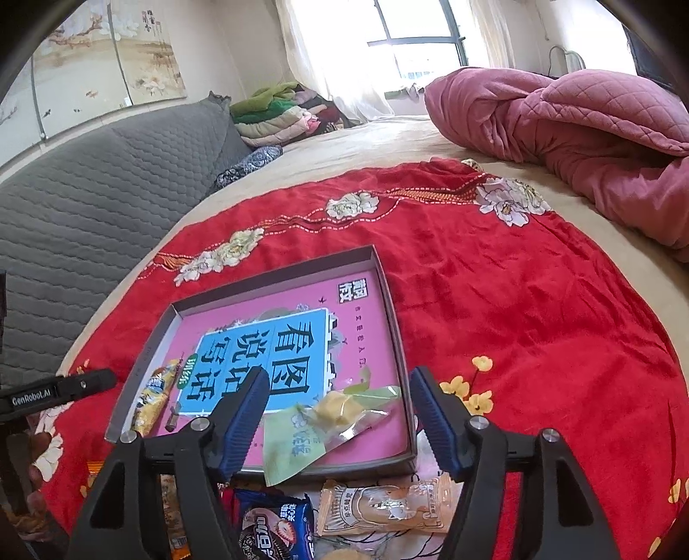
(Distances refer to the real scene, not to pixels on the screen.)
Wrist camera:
Report the point-to-point distance between the point at (196, 161) and the point at (270, 180).
Answer: 23.0 inches
Report the point-to-point distance between the point at (276, 197) and the point at (229, 298).
Answer: 14.0 inches
Report the point-to-point distance between the point at (329, 425) and the point at (545, 189).
Answer: 21.2 inches
in the picture how much farther away the point at (327, 79) is than the point at (229, 298)
Answer: 59.0 inches
